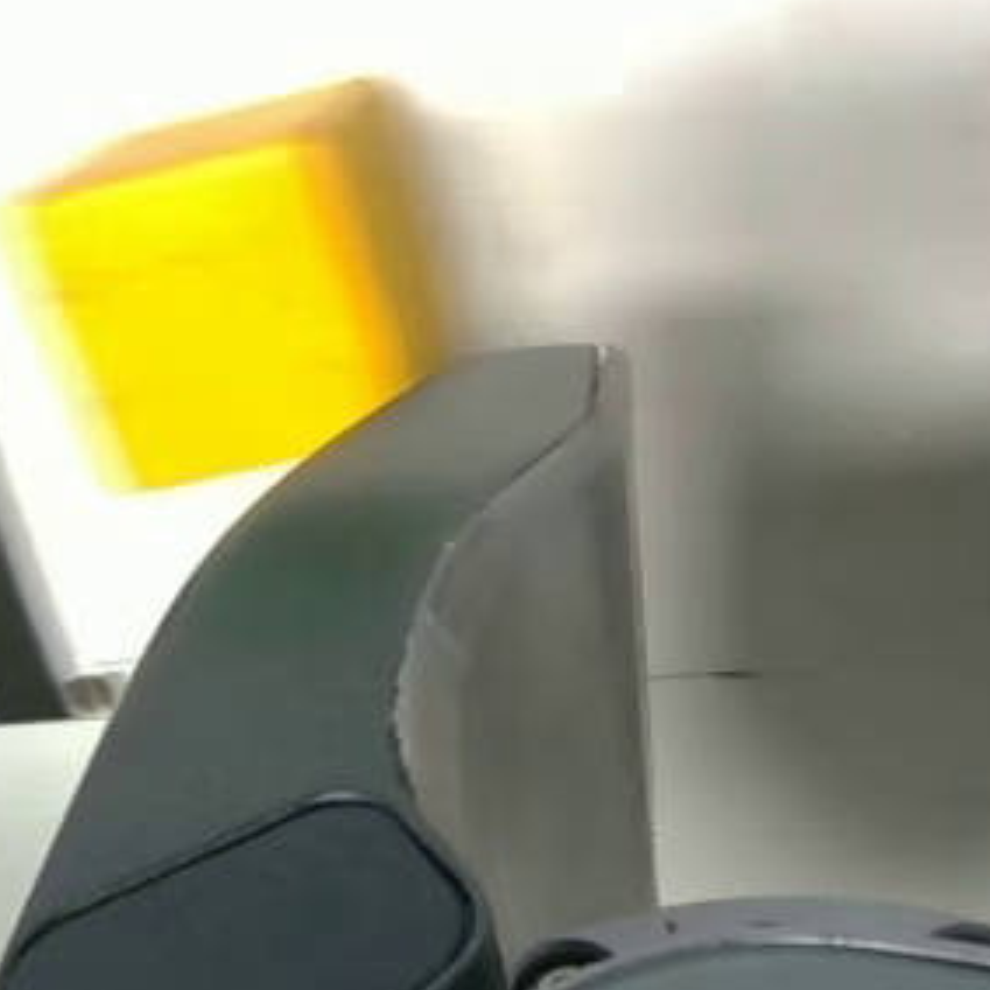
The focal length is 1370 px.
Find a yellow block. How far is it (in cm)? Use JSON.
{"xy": [229, 278], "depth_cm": 16.3}
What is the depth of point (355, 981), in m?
0.07
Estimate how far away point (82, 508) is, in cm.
22.4
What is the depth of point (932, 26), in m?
0.18
